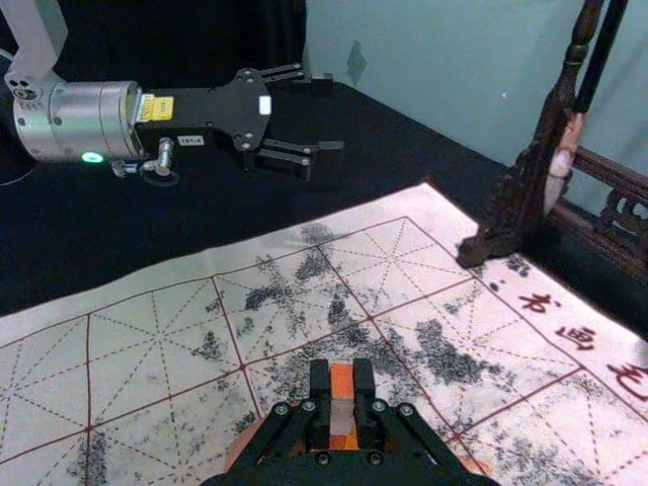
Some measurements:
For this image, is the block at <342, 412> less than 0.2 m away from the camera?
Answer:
yes
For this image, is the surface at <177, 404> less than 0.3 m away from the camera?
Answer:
yes
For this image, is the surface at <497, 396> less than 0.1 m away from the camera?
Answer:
no
